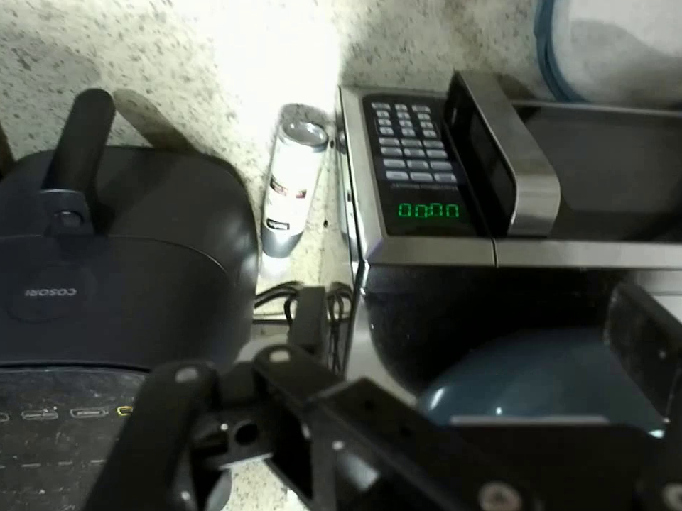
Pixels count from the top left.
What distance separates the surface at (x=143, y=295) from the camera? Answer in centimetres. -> 42 cm
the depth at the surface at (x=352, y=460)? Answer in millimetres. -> 92 mm
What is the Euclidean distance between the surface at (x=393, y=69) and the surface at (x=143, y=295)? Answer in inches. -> 13 in
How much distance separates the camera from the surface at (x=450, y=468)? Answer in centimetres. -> 7 cm
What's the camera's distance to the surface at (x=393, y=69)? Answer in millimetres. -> 538 mm
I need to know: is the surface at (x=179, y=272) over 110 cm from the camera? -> no
